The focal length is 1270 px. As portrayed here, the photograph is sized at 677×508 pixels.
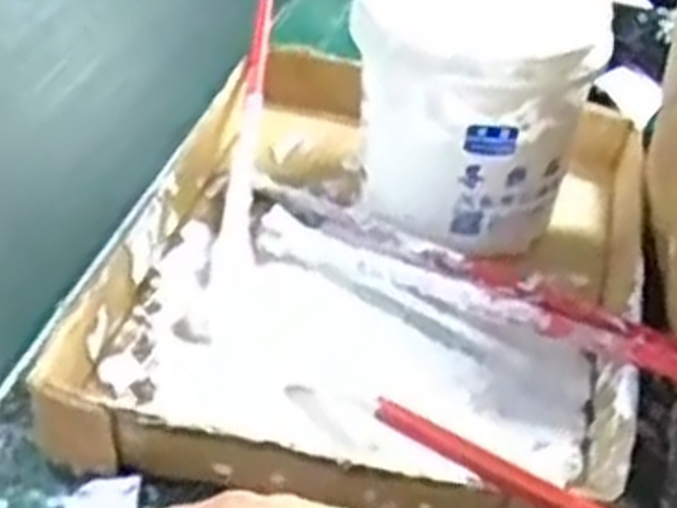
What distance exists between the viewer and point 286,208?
2.182ft

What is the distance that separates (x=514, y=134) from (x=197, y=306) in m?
0.171

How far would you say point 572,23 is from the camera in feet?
2.012

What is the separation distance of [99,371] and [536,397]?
19.4 cm

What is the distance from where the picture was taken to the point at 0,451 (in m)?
0.532

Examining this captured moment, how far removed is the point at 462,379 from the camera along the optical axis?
1.873 feet

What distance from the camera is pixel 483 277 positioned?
1.975ft

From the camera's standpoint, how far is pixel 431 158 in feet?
2.061

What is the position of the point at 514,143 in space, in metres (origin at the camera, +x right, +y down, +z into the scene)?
(0.086, -0.054, 0.614)

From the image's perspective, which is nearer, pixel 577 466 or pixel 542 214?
pixel 577 466

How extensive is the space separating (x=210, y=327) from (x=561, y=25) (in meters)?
0.221

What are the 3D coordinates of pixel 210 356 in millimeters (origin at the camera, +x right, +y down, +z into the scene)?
(-57, 46, 575)

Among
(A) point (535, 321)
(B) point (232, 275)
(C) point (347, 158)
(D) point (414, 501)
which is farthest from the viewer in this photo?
(C) point (347, 158)

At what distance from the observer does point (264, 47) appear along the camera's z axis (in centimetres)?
73.0

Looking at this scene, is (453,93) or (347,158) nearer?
(453,93)

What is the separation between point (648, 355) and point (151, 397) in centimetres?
21.4

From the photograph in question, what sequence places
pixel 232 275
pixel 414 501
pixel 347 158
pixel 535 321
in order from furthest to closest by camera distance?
1. pixel 347 158
2. pixel 232 275
3. pixel 535 321
4. pixel 414 501

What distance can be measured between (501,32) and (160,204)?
0.603ft

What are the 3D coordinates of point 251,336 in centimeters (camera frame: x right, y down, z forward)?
(-3.9, 3.8, 58.4)

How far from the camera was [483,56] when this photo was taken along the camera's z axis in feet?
1.923

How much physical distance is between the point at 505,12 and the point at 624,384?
192mm

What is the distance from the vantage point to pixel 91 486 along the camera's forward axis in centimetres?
50.6

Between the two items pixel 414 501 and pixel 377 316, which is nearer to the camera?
pixel 414 501
